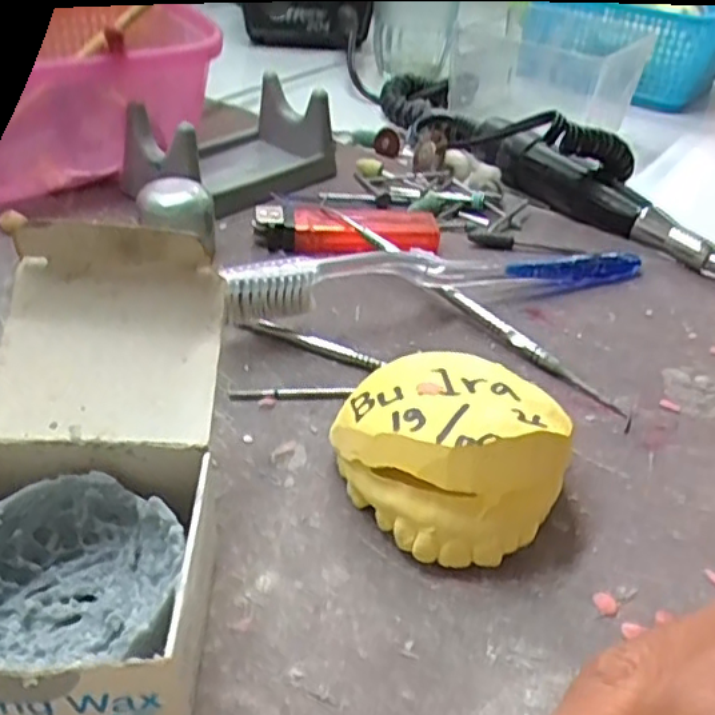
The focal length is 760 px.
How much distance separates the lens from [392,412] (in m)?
0.20

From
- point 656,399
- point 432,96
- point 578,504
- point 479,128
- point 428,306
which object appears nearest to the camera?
point 578,504

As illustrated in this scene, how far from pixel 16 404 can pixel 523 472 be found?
0.12 meters

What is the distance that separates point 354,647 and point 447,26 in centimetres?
43.8

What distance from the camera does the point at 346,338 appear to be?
27.1 centimetres

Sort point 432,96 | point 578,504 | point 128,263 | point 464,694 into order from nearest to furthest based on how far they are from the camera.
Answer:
point 464,694, point 128,263, point 578,504, point 432,96

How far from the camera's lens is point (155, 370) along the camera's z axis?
0.609 ft

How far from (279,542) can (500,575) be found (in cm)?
5.7

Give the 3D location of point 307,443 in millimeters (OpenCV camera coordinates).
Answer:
(-15, 26, 227)

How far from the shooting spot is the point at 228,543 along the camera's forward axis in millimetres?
194

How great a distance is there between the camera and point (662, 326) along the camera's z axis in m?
0.30

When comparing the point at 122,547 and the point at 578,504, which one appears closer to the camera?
the point at 122,547

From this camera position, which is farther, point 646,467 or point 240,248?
point 240,248

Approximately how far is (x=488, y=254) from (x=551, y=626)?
19.1 centimetres

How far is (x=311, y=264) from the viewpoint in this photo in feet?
0.86

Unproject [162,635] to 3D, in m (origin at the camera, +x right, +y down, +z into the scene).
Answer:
(-0.035, 0.050, 0.136)

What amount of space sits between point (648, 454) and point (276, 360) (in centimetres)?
12.4

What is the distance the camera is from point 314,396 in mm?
242

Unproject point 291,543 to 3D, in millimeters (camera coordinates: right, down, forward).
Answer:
(-17, 48, 197)

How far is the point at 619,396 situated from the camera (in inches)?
10.14

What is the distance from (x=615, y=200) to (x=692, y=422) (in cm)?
13.7

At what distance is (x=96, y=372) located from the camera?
183mm

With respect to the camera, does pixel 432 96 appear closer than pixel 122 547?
No
